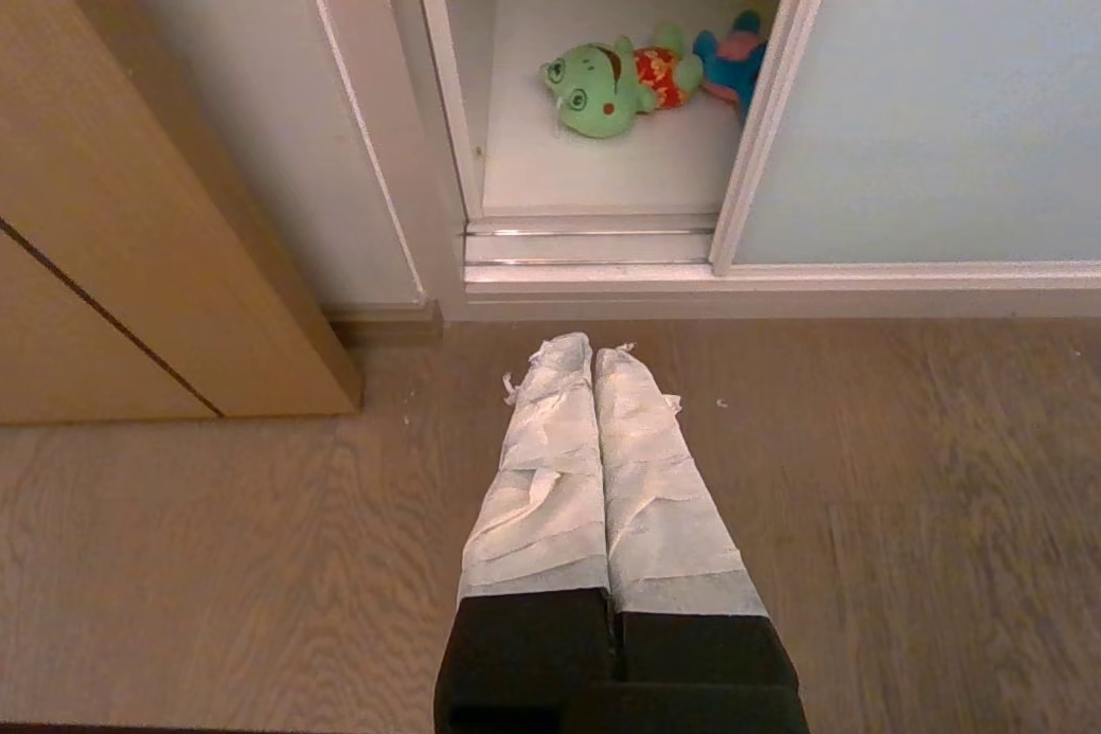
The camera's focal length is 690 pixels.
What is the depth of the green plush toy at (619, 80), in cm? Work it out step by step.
Physical size ≈ 16.7 cm
Edges: (558, 107), (684, 53)
Apparent size = √((684 − 558)² + (107 − 53)²) = 137 px
Distance = focal length × physical size ÷ apparent size = 690 × 16.7 ÷ 137 = 84.1 cm
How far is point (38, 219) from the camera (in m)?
0.47
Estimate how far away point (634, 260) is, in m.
0.79
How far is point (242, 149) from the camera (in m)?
0.56
